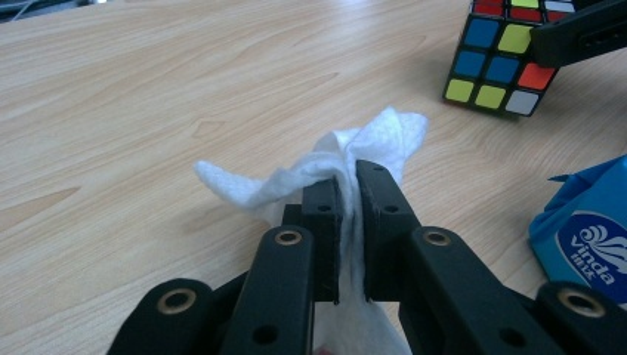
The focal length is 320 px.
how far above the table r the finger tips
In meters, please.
To bring its tips level with the table, the hand must descend 0.046 m.
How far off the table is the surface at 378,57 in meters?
The surface at 378,57 is 0.000 m above the table.
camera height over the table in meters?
The lens's height over the table is 0.141 m.
